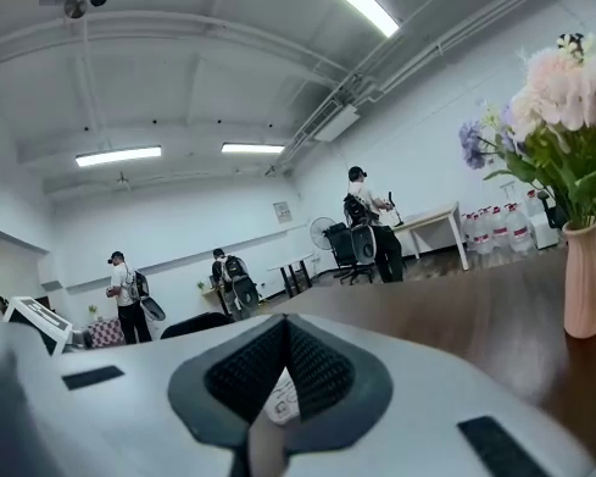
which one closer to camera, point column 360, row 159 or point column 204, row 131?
point column 204, row 131
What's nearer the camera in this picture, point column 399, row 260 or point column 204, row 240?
point column 399, row 260
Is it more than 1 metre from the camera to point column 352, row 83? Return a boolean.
true
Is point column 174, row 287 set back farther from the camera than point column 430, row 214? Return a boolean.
true
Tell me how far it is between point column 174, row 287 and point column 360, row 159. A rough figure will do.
4.2 metres
